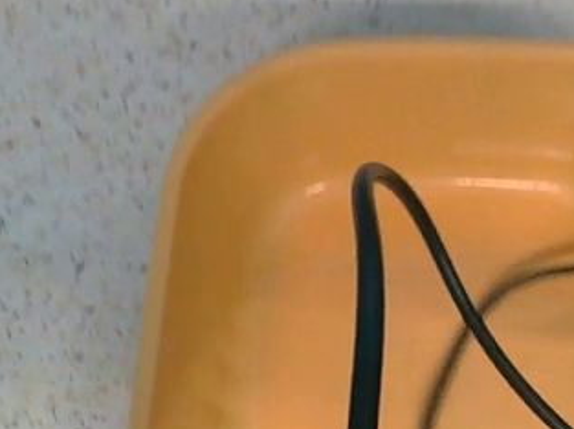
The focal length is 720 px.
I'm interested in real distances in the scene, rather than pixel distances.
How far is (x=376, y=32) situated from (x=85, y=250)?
141 millimetres

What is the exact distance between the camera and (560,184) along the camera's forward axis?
0.243m

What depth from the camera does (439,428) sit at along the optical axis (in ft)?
0.727

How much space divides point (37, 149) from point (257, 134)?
0.108m

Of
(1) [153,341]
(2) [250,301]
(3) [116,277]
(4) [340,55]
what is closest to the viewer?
(1) [153,341]

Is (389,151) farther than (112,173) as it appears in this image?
No

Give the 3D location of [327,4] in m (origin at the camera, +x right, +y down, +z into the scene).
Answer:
(0.017, -0.085, 0.299)

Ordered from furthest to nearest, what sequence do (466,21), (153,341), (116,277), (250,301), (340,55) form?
(466,21) → (116,277) → (250,301) → (340,55) → (153,341)

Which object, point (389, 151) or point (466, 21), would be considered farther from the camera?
point (466, 21)

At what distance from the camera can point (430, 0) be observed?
29.4 cm

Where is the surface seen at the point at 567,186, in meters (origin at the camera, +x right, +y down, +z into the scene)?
(0.098, -0.010, 0.243)

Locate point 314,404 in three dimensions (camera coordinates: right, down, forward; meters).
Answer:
(0.009, 0.062, 0.229)

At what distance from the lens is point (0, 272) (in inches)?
10.48

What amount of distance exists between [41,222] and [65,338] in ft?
0.152

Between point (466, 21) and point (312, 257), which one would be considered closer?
point (312, 257)

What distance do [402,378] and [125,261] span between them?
108 mm

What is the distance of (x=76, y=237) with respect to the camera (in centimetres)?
26.8

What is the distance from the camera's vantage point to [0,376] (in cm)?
25.0

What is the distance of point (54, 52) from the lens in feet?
0.997

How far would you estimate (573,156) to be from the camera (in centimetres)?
23.3

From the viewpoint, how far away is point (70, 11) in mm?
311

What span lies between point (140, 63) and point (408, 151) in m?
0.119
